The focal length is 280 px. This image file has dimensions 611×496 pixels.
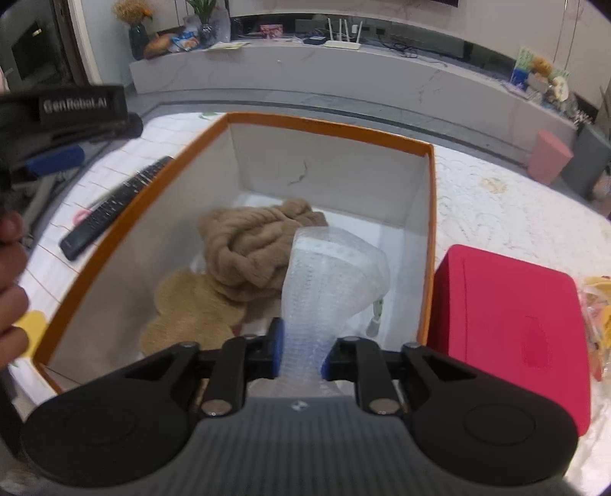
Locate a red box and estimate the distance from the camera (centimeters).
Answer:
(508,321), 12.5 centimeters

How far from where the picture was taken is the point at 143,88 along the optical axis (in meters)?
1.66

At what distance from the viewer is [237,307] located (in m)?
0.21

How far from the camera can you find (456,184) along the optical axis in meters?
0.36

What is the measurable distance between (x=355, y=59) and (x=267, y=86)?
1.800ft

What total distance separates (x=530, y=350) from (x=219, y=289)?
0.696ft

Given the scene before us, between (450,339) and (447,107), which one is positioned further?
(447,107)

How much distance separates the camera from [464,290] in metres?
0.14

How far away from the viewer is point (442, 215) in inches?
12.73

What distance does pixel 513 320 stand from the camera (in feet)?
0.41

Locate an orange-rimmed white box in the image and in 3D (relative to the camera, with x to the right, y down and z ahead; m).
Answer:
(332, 128), at (0.029, -0.118, 0.246)

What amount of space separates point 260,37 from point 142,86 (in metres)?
0.99

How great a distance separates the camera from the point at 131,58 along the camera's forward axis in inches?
62.16

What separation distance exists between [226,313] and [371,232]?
0.17 metres

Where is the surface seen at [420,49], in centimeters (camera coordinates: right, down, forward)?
(68.6, -119.6, 122.8)

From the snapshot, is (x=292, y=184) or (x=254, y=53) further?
(x=254, y=53)

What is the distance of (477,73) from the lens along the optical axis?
3.689ft

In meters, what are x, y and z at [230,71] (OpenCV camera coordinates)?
(-0.433, -1.120, 1.441)

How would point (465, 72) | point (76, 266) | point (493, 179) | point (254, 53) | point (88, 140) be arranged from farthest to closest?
point (254, 53), point (465, 72), point (493, 179), point (76, 266), point (88, 140)

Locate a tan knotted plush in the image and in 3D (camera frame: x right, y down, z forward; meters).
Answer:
(252, 244), at (-0.037, -0.008, 0.212)
